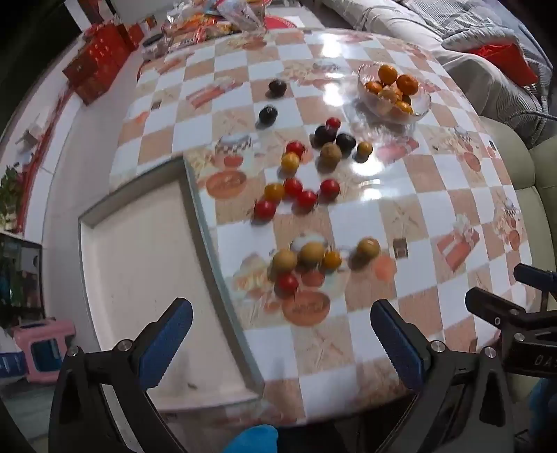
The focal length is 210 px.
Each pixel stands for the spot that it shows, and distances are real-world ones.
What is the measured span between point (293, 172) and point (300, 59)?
0.27 m

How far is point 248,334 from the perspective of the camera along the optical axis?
21.9cm

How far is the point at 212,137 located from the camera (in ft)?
0.89

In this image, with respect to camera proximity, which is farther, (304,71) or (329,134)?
(304,71)

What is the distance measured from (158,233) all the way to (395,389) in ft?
1.17

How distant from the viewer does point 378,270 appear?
0.751 feet

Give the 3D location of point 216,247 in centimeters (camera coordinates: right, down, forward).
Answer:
(-7.4, 1.0, 24.0)

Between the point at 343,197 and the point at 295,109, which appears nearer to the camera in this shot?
the point at 343,197

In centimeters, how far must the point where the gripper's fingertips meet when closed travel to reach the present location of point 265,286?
10.2

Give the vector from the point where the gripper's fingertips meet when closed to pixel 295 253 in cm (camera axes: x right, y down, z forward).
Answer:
(1.6, -1.9, 10.5)

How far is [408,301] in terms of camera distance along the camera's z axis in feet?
0.72

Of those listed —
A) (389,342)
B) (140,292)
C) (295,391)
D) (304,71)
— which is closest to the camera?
(389,342)

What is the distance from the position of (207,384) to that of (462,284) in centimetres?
35.9

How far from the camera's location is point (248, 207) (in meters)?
0.25

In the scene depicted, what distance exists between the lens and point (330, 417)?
0.615ft

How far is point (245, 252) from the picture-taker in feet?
0.78

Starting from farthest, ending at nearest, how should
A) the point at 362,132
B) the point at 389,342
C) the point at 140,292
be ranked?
the point at 362,132, the point at 140,292, the point at 389,342

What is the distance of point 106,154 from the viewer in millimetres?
278

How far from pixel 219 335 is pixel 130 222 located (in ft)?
0.64

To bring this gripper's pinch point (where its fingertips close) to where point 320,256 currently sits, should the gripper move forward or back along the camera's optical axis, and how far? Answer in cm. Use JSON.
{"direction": "forward", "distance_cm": 8.8}

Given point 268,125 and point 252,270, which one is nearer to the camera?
point 252,270

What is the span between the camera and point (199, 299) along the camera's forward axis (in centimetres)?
22.3

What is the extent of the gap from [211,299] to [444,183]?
14.07 inches

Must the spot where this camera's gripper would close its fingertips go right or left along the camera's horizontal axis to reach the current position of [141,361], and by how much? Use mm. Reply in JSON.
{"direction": "left", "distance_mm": 51}

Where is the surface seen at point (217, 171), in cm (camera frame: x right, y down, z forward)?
(-8.2, -8.6, 26.0)

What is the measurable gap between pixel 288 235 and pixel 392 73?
313mm

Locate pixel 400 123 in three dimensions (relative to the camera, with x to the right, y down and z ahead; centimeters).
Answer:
(18.1, -17.3, 25.5)
